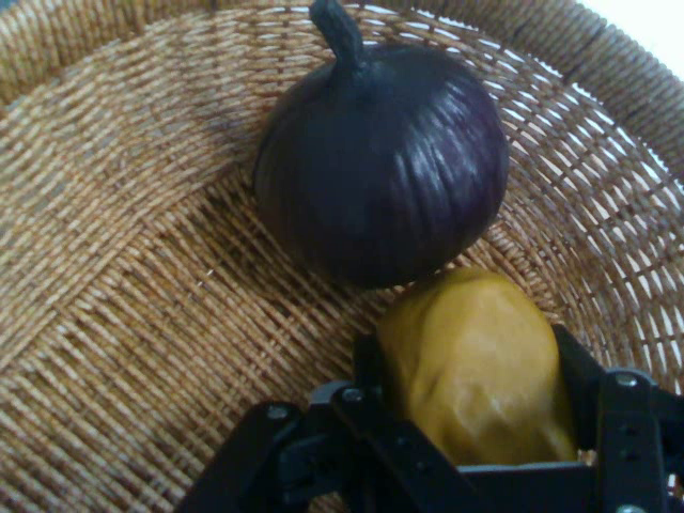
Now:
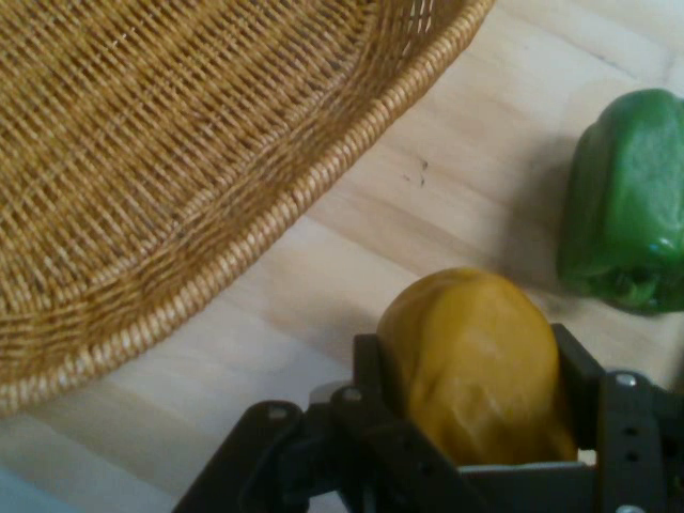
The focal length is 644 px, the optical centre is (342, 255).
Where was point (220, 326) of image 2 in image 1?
out of view
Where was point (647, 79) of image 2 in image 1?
out of view
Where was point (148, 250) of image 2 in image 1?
out of view
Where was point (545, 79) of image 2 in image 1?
out of view
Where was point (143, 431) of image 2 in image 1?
out of view
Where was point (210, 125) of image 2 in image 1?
out of view
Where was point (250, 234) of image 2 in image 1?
out of view
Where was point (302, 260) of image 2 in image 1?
out of view
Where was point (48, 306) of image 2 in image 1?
out of view
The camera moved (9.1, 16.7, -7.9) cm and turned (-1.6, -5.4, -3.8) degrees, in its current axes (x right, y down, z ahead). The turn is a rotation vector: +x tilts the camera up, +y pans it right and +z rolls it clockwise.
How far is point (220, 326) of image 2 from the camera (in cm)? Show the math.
Same point in image 1: out of view, so can't triangulate
Estimated depth ≈ 25.8 cm
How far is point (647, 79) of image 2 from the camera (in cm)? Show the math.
Same point in image 1: out of view, so can't triangulate
Estimated depth ≈ 31.5 cm
